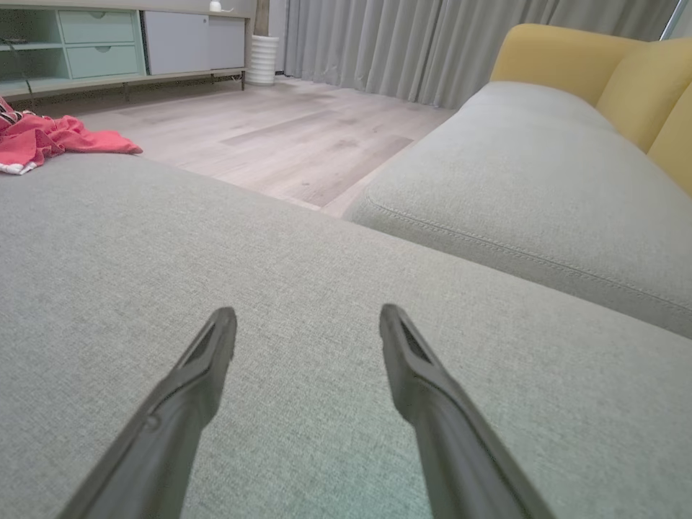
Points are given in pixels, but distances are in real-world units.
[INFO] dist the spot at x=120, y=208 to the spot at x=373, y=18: 3736 mm
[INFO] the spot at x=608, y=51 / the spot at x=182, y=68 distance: 2464 mm
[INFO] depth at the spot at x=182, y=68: 2222 mm
